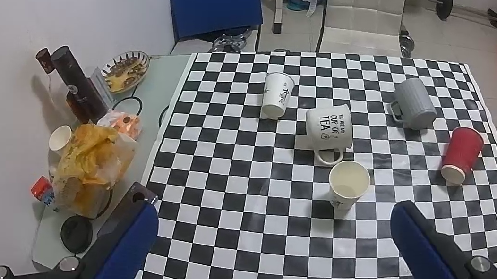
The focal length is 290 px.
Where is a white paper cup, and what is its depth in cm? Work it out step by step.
Pixel: (279, 86)
Edge pixels: (273, 118), (281, 72)
Apparent size = sqrt((281 - 273)^2 + (118 - 72)^2) = 47 px
Real size ≈ 11.1 cm
Depth = focal length * real size / apparent size = 290 * 11.1 / 47 = 68.5 cm
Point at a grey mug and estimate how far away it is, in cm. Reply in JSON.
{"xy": [413, 105], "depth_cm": 61.5}
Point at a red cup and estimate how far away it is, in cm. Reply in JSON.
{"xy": [465, 144], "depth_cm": 53.2}
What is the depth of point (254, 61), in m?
0.82
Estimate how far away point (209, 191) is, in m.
0.58
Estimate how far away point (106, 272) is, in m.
0.07
